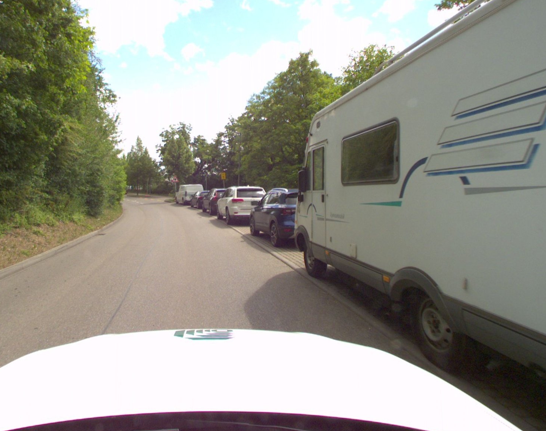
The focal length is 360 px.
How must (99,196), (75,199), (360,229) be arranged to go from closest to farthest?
(360,229) → (75,199) → (99,196)

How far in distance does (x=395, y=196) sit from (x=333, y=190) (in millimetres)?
1517

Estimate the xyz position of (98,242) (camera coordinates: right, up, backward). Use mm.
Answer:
(-5925, -911, -11375)

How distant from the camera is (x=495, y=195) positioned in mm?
2644

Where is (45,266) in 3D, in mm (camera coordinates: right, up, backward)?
(-5048, -1152, -7276)

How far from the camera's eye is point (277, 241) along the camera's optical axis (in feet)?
32.5

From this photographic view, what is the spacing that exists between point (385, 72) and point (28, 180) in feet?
35.9

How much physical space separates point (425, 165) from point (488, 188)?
69cm

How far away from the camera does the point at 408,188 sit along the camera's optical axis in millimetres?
3528

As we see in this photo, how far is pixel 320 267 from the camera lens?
21.1ft

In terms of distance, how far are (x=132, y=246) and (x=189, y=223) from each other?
761cm

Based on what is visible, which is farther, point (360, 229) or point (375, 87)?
point (360, 229)

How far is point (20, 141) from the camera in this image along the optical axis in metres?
8.51

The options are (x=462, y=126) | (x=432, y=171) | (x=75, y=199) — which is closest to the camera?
(x=462, y=126)

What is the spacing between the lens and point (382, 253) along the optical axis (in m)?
4.02

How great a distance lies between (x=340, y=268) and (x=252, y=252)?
4.33 metres

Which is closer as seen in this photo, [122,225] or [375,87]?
[375,87]

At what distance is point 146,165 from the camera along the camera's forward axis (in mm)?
54292

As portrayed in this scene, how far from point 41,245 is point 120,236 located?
4.34 m

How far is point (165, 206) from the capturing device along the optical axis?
109 ft

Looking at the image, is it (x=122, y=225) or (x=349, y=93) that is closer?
(x=349, y=93)

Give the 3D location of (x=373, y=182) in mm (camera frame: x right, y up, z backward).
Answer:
(1022, 354, -4126)

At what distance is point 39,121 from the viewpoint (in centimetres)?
931
